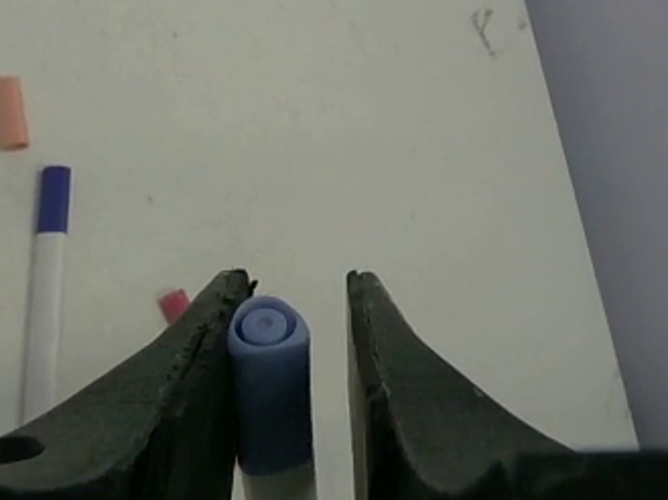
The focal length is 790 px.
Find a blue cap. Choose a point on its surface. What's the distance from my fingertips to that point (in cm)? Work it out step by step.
Where the fingertips would meet: at (307, 287), depth ≈ 14.8 cm
Blue cap: at (269, 342), depth ≈ 11.8 cm
Forward = object depth − fingertip depth = 11.8 − 14.8 = -3.0 cm
Right of the fingertips ≈ -0.4 cm
Down from the fingertips ≈ 0.3 cm
Straight-line distance = √(forward² + right² + down²) = √((-3.0)² + (-0.4)² + 0.3²) = 3.0 cm
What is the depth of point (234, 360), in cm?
11.7
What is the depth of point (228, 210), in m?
0.423
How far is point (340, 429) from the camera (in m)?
0.445
